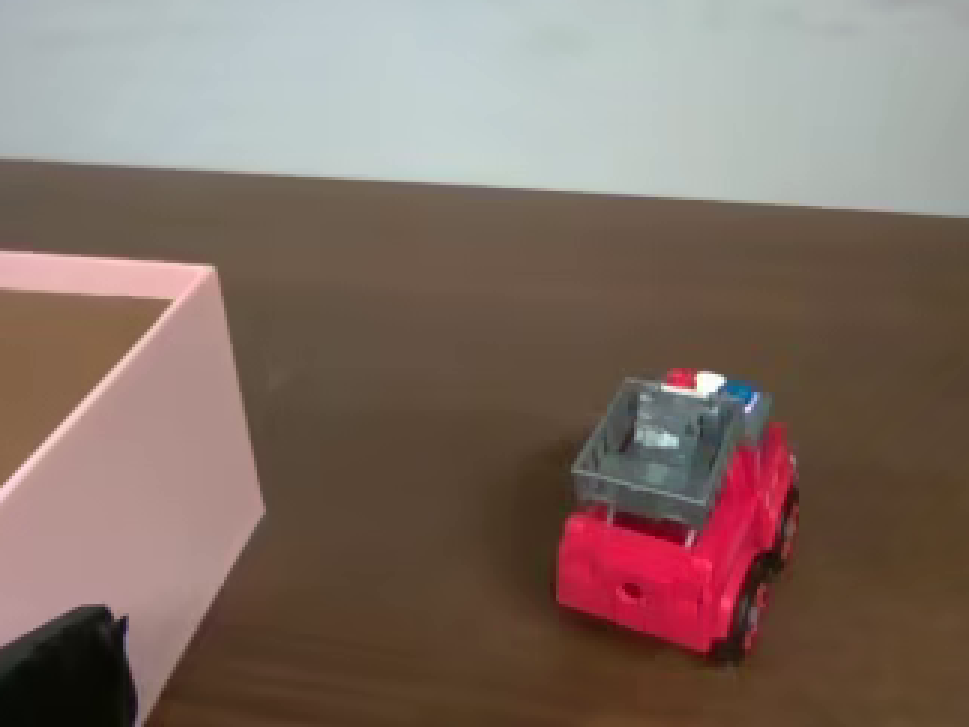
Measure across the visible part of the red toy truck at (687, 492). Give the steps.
Physical size ≈ 8.0 cm
Opposite edges: (639, 629), (727, 381)
Apparent size = √((727 - 639)² + (629 - 381)²) = 263 px
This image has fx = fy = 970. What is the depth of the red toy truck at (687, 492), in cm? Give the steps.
Distance from the camera = focal length · physical size / apparent size = 970 · 8.0 / 263 = 29.5 cm
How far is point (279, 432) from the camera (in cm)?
39.6
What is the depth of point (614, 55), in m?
0.58
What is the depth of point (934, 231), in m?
0.58
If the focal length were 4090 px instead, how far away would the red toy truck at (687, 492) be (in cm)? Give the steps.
Distance from the camera = focal length · physical size / apparent size = 4090 · 8.0 / 263 = 124.4 cm
